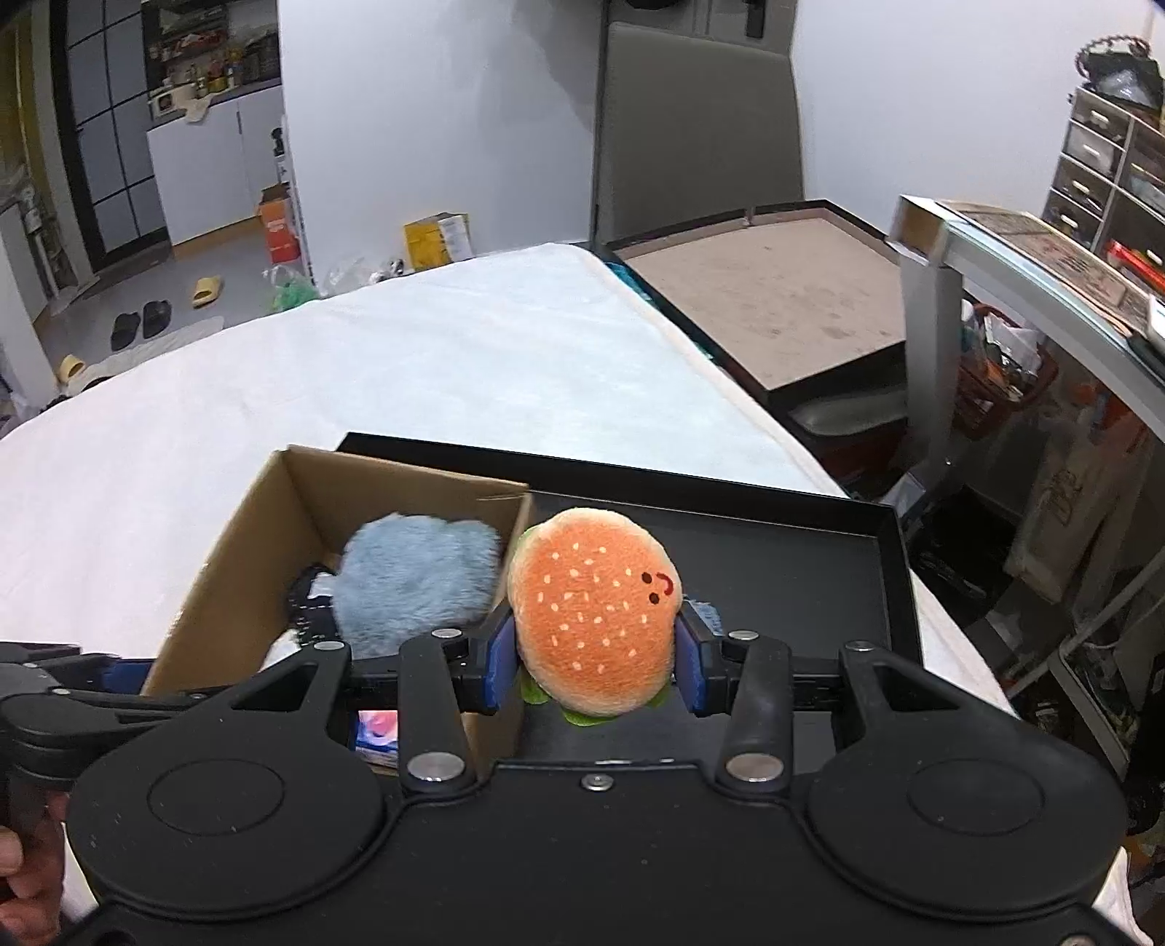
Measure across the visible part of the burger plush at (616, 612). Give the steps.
Actual size ≈ 3.7 cm
Edges: (513, 612), (677, 612)
Apparent size = 677 − 513 = 164 px
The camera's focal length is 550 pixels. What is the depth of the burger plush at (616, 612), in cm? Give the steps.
Depth = focal length × actual size / apparent size = 550 × 3.7 / 164 = 12.4 cm
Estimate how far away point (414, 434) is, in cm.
43.9
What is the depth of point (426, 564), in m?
0.246
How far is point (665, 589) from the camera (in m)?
0.122
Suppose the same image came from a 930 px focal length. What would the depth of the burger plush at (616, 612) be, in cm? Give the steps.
Depth = focal length × actual size / apparent size = 930 × 3.7 / 164 = 21.0 cm
